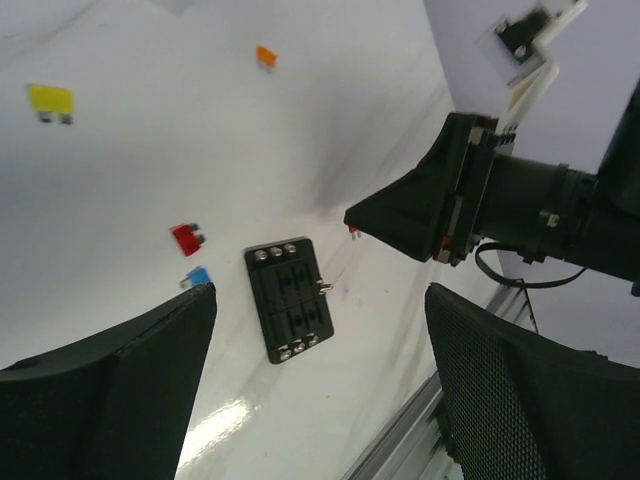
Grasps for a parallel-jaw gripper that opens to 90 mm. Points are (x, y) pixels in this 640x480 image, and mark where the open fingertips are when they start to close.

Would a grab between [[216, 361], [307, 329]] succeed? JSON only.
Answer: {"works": false, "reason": "finger_hits_object"}

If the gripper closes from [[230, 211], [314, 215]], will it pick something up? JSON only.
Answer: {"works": false, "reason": "misses"}

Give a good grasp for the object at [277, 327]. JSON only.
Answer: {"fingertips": [[247, 311], [328, 292]]}

